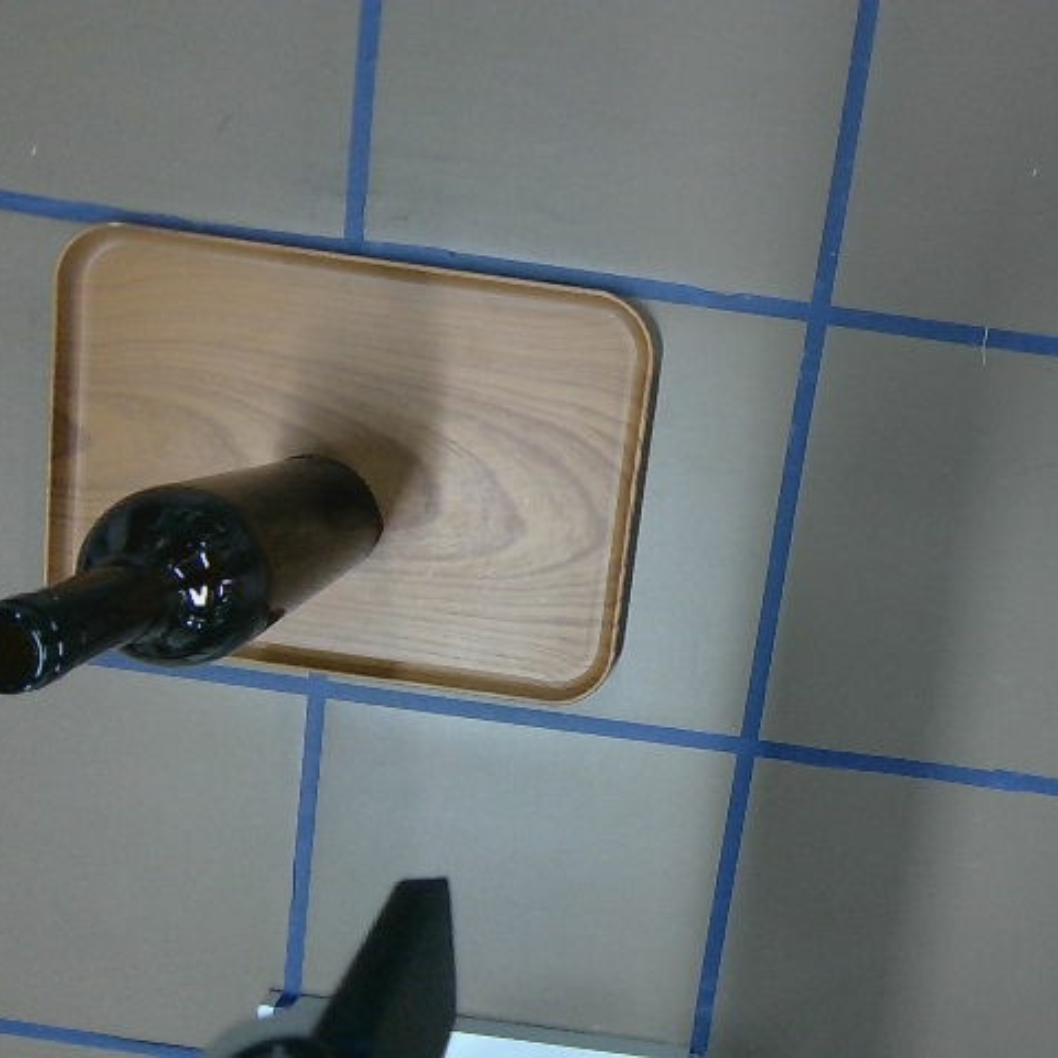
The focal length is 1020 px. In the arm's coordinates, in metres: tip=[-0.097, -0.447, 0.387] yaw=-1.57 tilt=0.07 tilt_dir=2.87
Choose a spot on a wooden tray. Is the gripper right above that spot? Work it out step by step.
Wooden tray: pixel (488, 402)
Where the gripper would land: (715, 514)
Gap right in the picture ≈ -0.119 m
Gap up in the picture ≈ 0.061 m
Picture right, in the arm's axes = (cos(yaw), sin(yaw)) = (cos(-1.57), sin(-1.57)) = (0.001, -1.000)
Picture up, in the arm's axes = (-sin(yaw), cos(yaw)) = (1.000, 0.001)
Move = gap right · picture right + gap up · picture up = -0.119 · (0.001, -1.000) + 0.061 · (1.000, 0.001) = (0.061, 0.119) m
Goal = tip + move = (-0.097, -0.447) + (0.061, 0.119) = (-0.036, -0.328) m
Distance to move = √(0.061² + 0.119²) = 0.134 m
Lined up (within 0.02 m)? 0.134 ≥ 0.02, so no
